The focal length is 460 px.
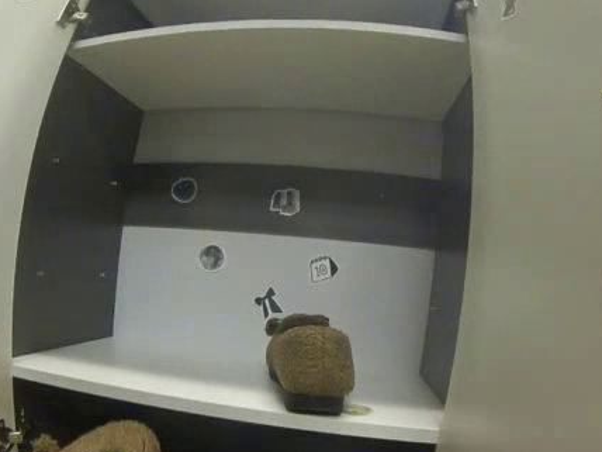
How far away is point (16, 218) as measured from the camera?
1.388 feet

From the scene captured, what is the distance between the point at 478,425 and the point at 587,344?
0.143 meters

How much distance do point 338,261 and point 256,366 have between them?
21.3 centimetres

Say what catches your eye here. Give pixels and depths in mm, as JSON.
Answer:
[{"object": "white shelf", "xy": [214, 389], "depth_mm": 422}]

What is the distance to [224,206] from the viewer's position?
2.273 ft

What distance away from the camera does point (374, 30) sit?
17.92 inches

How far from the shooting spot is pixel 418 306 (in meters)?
0.641

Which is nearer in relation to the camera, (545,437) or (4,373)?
(545,437)

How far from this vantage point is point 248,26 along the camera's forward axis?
1.547 ft

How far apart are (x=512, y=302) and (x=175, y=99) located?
0.609m

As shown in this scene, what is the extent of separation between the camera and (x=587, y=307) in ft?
0.560

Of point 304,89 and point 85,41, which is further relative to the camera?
point 304,89

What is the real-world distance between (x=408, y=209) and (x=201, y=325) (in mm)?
373

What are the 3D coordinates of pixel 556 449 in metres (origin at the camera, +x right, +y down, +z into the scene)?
(0.122, 0.108, 0.160)

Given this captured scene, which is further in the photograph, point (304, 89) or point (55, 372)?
point (304, 89)

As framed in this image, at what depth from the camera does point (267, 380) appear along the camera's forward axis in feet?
1.599

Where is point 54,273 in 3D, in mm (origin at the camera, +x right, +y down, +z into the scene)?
(-308, 52, 503)

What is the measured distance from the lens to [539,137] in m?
0.248
